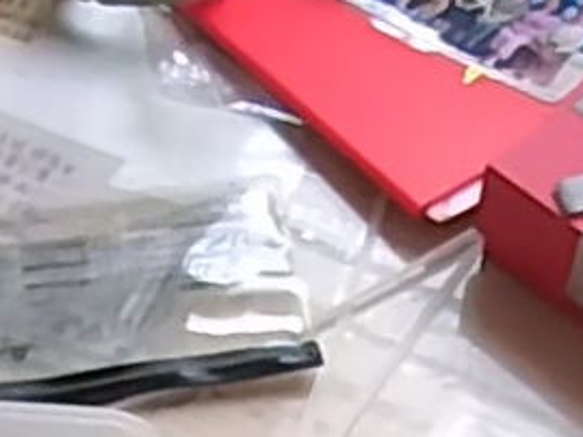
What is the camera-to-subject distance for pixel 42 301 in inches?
17.21

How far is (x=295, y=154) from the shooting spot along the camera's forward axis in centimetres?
48.6

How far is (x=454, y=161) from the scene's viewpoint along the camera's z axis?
18.30 inches

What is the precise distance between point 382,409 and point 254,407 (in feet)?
0.130

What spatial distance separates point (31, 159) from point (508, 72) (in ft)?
0.578

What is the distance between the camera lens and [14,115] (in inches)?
20.08

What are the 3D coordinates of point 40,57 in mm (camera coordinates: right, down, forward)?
(-97, -62, 530)

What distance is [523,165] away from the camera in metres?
0.434

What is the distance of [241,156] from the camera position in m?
0.485

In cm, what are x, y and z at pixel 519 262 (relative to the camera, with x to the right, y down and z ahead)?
(7.4, 1.4, 43.5)

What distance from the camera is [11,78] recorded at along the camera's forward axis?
52.3 cm

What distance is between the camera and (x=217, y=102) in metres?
0.498

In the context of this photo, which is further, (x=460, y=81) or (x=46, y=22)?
(x=46, y=22)

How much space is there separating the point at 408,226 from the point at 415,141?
31 millimetres

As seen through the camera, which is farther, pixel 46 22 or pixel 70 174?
pixel 46 22

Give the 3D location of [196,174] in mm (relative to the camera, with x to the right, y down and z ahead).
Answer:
(-34, -16, 482)

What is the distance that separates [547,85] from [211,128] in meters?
0.123

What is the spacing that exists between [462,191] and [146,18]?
0.156 m

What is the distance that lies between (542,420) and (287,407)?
0.079 m

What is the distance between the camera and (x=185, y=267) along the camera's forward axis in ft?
1.460
